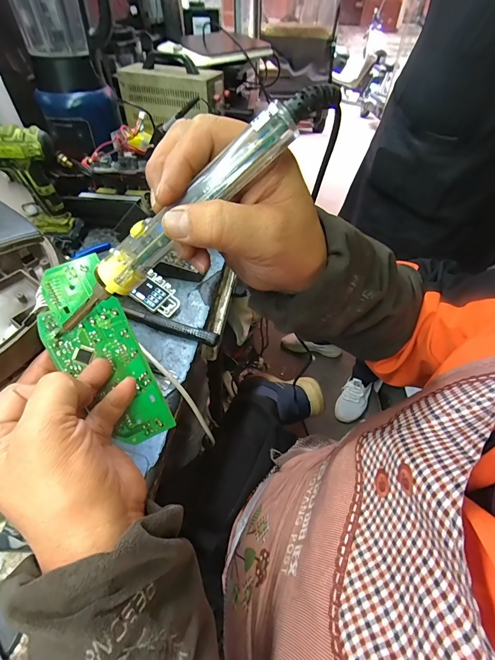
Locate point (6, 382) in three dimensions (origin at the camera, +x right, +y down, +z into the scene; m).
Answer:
(-0.178, 0.039, 0.246)

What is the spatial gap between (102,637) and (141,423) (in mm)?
147

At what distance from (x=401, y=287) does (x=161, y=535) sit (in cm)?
28.7

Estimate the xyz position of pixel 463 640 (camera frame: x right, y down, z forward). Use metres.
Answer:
(0.089, 0.128, 0.138)

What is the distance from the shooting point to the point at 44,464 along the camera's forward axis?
174 mm

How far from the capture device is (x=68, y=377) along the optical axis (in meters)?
0.210

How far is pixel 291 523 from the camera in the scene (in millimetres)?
320

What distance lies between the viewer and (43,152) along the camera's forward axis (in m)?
0.566

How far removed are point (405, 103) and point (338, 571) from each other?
30.15 inches

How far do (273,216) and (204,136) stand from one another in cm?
5.6

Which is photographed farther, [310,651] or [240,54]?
[240,54]

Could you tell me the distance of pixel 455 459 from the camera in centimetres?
17.4

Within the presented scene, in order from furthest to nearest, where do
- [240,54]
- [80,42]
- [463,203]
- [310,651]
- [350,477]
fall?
[240,54] → [80,42] → [463,203] → [350,477] → [310,651]

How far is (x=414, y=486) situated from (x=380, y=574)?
0.058 m

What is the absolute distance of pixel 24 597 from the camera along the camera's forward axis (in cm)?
15.5

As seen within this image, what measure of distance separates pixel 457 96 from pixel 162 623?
77.3 centimetres

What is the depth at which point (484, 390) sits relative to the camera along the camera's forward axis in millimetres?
225

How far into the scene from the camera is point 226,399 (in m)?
1.356

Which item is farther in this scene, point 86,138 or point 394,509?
point 86,138

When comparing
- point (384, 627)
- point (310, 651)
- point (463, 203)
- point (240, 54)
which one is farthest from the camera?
point (240, 54)

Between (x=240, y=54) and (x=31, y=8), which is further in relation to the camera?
(x=240, y=54)

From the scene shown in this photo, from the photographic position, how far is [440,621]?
0.488 feet

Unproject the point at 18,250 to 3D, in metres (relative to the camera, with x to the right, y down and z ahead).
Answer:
(-0.198, -0.068, 0.289)
